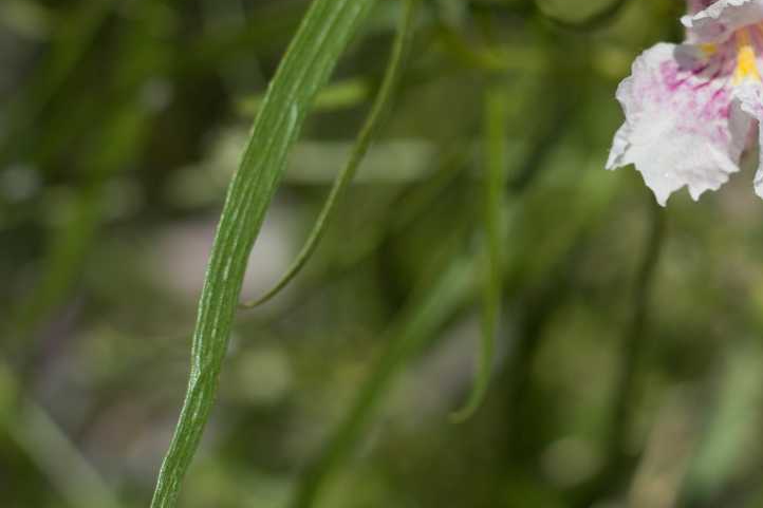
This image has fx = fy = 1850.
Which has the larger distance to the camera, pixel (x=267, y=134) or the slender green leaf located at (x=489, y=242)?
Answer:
Comparing how far pixel (x=267, y=134) and the slender green leaf located at (x=489, y=242) are from the camera, the farther is the slender green leaf located at (x=489, y=242).
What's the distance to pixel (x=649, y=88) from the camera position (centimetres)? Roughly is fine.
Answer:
Looking through the camera, pixel (x=649, y=88) is about 16 centimetres away.
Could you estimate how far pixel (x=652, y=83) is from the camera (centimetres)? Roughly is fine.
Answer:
Pixel (x=652, y=83) is at a depth of 16 centimetres.
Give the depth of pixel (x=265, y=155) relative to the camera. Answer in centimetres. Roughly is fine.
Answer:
The z-distance from the camera to pixel (x=265, y=155) is 15 centimetres.
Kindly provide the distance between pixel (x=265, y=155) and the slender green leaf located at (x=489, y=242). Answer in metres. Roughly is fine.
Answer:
The distance from pixel (x=265, y=155) to the slender green leaf located at (x=489, y=242) is 0.04 metres.
